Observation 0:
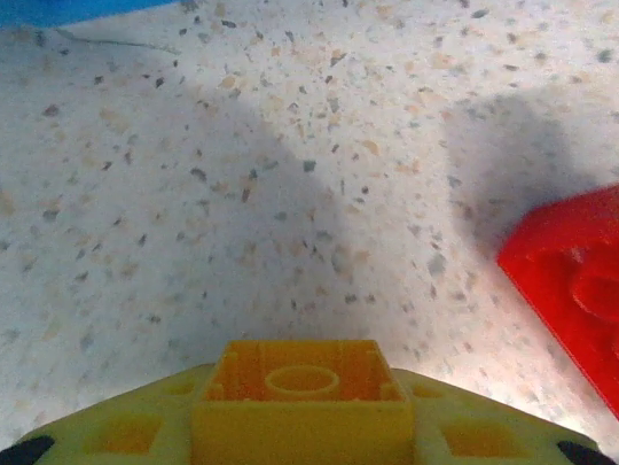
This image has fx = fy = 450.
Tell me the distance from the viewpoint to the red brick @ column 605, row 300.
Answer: Roughly 9.1 cm.
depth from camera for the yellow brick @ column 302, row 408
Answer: Roughly 6.4 cm.
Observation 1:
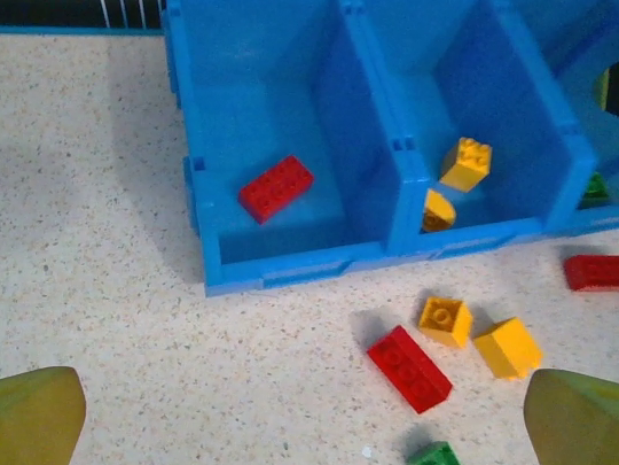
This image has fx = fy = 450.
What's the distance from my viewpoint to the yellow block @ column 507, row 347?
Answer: Roughly 37.1 cm.
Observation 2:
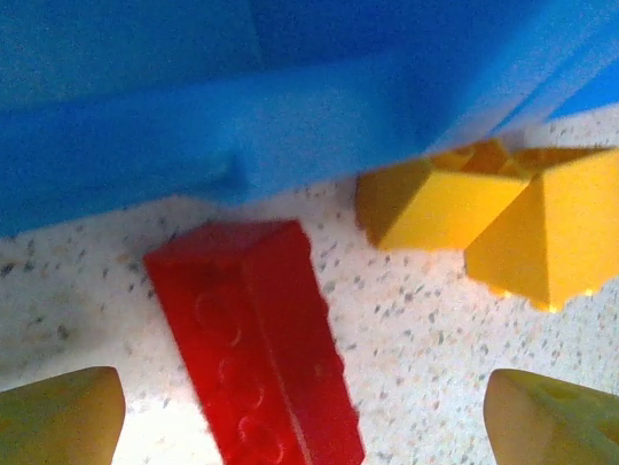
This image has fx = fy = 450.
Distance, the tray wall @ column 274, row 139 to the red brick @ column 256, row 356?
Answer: Roughly 4.8 cm.
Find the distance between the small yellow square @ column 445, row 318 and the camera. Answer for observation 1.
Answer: Roughly 38.8 cm.
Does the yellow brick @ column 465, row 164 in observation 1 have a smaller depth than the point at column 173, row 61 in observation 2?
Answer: No.
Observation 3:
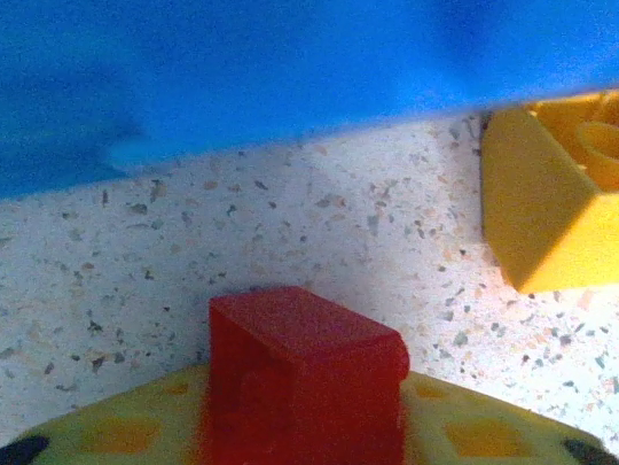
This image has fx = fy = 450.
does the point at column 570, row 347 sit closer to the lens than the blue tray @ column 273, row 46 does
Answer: No.
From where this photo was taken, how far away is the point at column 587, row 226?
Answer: Roughly 7.9 cm.
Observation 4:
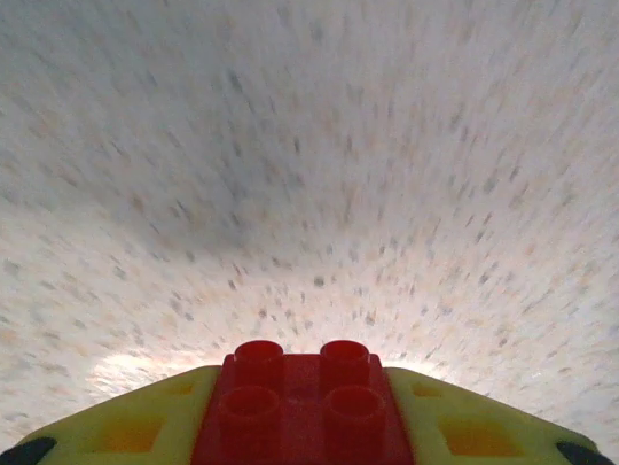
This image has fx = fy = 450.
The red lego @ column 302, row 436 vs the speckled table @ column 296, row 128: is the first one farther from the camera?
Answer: No.
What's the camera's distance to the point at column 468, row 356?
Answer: Roughly 17.3 cm.
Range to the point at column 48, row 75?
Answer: Roughly 13.7 cm.
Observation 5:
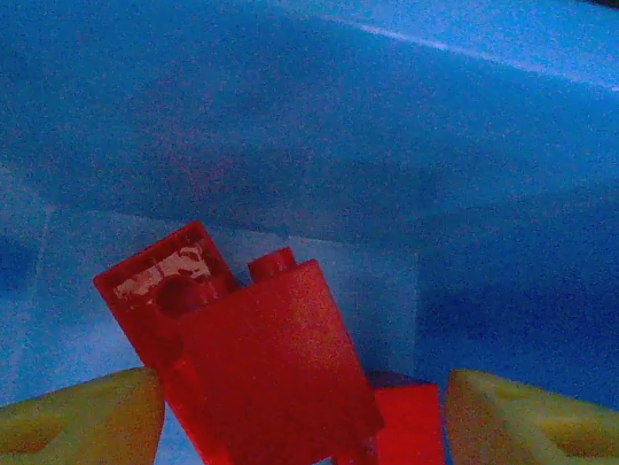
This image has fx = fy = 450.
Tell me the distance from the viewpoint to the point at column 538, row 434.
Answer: Roughly 6.5 cm.
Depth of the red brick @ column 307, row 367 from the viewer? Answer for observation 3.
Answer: Roughly 6.6 cm.
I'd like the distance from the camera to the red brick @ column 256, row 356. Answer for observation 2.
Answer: Roughly 8.8 cm.
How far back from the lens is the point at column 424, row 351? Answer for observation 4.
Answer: Roughly 17.0 cm.
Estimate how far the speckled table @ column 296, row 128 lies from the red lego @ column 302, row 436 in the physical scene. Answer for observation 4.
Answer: Roughly 10.6 cm.
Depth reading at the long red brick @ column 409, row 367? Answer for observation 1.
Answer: Roughly 35.2 cm.
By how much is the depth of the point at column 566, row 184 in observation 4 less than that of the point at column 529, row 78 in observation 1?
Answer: 22.3 cm.
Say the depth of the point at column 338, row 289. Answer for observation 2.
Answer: Roughly 13.1 cm.
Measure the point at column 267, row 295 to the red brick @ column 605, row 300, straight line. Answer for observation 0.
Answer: Roughly 7.1 cm.
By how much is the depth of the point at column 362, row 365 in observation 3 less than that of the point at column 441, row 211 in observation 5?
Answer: 4.2 cm.
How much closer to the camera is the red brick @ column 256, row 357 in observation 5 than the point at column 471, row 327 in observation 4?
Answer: 8.0 cm.
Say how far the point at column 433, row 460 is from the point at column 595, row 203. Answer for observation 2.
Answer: Roughly 10.2 cm.
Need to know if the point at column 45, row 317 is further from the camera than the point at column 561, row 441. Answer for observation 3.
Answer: Yes.
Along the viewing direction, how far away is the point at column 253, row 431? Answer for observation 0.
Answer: Roughly 6.4 cm.
